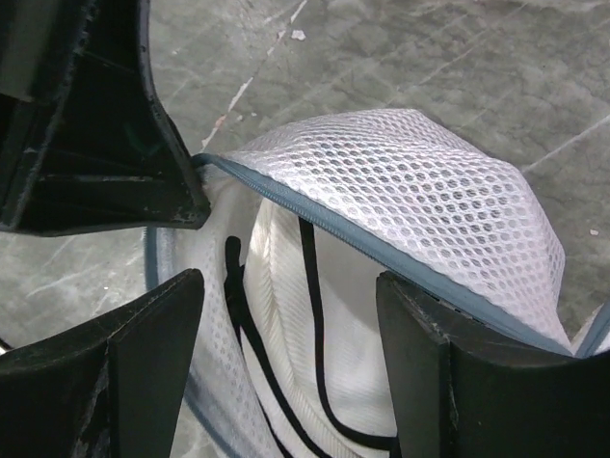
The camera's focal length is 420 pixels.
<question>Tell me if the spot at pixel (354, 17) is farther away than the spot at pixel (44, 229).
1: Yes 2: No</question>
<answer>1</answer>
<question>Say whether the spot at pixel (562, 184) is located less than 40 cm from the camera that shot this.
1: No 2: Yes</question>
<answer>2</answer>
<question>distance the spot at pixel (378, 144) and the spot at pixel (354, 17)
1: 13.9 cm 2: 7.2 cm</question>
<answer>1</answer>
